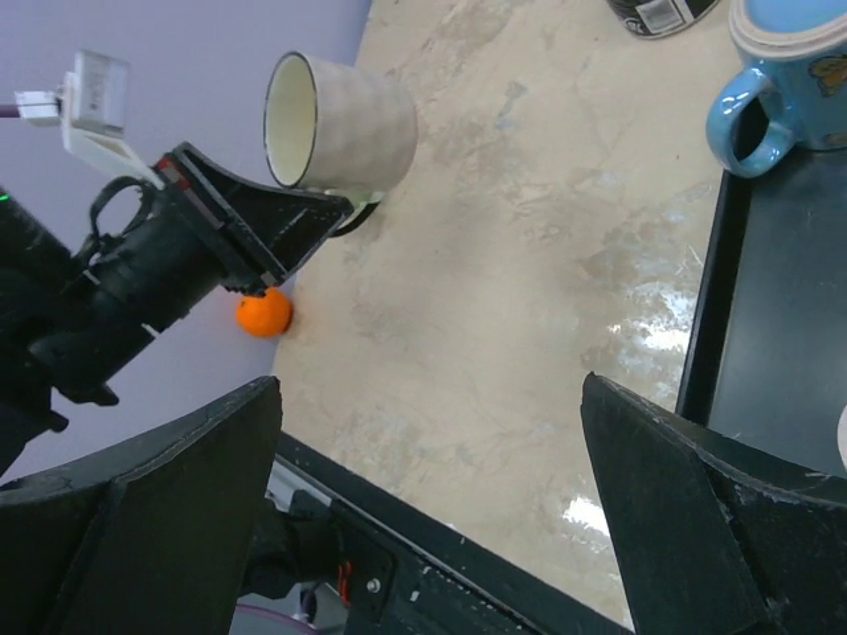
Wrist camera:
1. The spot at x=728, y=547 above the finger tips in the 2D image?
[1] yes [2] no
[2]
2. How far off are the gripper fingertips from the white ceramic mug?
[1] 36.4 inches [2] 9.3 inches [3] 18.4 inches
[2]
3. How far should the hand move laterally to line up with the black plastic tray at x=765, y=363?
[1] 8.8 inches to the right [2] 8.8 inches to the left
[1]
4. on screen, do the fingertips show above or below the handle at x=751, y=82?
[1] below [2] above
[1]
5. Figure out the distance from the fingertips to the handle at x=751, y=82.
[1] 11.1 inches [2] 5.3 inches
[1]
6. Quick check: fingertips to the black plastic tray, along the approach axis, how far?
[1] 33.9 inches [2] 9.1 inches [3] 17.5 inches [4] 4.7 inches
[4]
